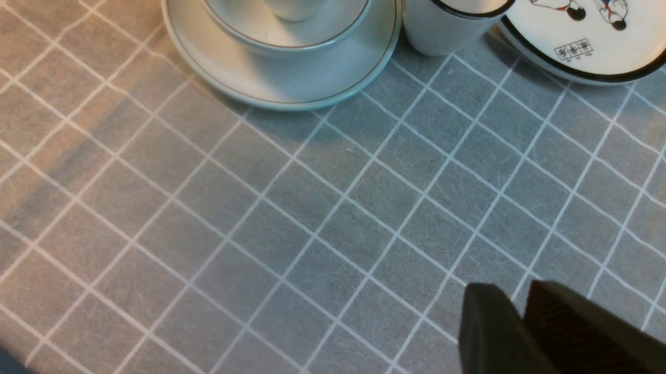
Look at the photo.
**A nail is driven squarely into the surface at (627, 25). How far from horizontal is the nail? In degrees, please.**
80

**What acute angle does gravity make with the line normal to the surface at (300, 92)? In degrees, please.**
15

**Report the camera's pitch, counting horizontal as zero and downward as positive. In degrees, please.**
72

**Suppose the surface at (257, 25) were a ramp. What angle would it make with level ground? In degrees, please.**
18

